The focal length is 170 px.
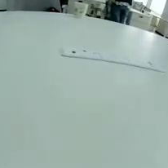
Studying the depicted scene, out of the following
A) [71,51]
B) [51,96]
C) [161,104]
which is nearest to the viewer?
[51,96]

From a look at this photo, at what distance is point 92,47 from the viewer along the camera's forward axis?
1.615 feet

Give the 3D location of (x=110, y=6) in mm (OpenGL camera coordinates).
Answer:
(449, 1323, -2689)

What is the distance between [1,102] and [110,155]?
0.171m

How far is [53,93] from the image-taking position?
10.77 inches

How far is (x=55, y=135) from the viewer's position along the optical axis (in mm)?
204

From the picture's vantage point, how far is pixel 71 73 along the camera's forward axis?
33.7 cm

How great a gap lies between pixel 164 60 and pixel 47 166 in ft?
1.862

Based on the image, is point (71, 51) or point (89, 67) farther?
point (71, 51)

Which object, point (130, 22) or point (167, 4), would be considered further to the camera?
point (167, 4)

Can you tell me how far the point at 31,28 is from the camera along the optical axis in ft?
1.880

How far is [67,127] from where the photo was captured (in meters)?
0.219

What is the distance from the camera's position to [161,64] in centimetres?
53.2

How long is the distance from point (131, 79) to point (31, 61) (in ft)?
0.723

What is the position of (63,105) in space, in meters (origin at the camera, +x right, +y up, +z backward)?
(-0.031, -0.032, -0.254)

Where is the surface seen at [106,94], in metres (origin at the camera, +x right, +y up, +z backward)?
(0.039, -0.017, -0.303)

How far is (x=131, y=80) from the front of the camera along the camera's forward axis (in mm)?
376

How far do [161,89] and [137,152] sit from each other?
0.728ft

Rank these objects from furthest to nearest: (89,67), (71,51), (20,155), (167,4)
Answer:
(167,4) → (71,51) → (89,67) → (20,155)

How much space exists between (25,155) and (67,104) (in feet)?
0.353

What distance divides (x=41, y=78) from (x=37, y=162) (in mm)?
169

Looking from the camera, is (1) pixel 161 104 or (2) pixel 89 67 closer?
(1) pixel 161 104

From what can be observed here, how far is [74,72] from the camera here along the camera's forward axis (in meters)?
0.347
